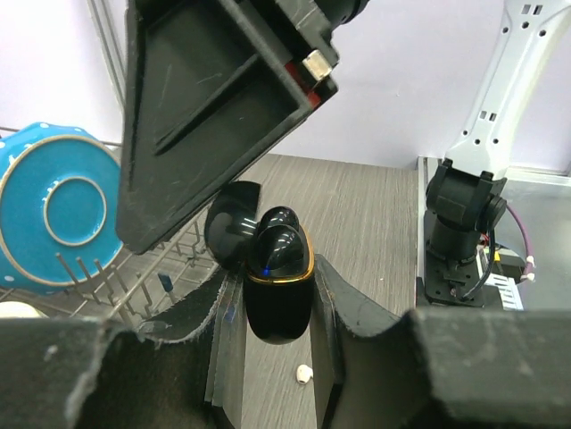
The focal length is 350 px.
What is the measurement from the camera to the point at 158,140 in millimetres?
118

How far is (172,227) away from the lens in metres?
0.12

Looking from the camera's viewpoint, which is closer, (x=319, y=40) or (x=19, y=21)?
(x=319, y=40)

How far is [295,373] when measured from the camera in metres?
0.38

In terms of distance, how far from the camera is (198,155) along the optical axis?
0.393 ft

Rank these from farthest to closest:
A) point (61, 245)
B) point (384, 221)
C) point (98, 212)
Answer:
1. point (384, 221)
2. point (98, 212)
3. point (61, 245)

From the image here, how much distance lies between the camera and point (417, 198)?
0.64 m

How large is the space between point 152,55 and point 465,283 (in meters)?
0.47

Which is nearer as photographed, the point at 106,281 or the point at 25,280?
the point at 25,280

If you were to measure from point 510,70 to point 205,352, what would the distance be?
0.43 meters

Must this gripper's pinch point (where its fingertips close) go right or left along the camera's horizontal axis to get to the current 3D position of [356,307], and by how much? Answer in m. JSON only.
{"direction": "right", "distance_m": 0.020}

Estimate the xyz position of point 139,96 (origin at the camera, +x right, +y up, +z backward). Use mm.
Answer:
(-48, 40, -115)

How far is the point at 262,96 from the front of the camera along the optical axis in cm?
11.9

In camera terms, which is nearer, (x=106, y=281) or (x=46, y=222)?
(x=46, y=222)

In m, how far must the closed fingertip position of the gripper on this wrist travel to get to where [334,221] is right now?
0.45

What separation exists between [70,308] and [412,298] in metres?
0.43

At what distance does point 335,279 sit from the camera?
0.353ft

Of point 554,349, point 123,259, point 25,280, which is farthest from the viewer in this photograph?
point 123,259

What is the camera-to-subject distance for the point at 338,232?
1.870ft

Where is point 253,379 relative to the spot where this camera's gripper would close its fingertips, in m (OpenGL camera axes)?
(-0.032, -0.156, -0.224)

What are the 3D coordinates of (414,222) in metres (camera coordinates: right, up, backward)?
(0.214, -0.011, -0.584)

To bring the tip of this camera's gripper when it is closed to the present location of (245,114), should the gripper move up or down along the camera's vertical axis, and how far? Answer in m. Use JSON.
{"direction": "up", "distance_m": 0.053}

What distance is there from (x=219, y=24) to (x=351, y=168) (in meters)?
0.65

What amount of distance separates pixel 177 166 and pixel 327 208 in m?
0.52

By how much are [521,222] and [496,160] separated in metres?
0.20

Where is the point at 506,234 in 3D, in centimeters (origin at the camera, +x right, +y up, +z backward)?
(34.8, -2.9, -55.0)

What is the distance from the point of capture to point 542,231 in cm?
55.0
